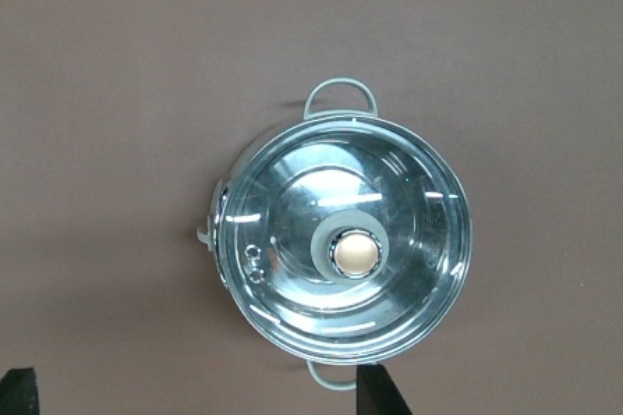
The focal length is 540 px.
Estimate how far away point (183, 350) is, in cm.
65.9
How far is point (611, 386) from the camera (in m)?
0.654
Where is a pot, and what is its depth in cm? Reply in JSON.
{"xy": [343, 248], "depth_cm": 47.3}
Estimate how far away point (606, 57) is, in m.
0.627
